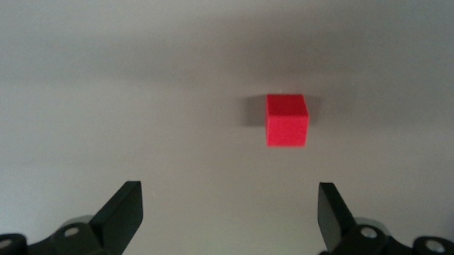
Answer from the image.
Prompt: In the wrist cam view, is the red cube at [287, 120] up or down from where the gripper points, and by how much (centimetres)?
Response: up 2.6

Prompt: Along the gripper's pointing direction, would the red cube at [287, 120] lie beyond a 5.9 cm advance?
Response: Yes.

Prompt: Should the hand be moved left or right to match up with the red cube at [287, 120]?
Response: right

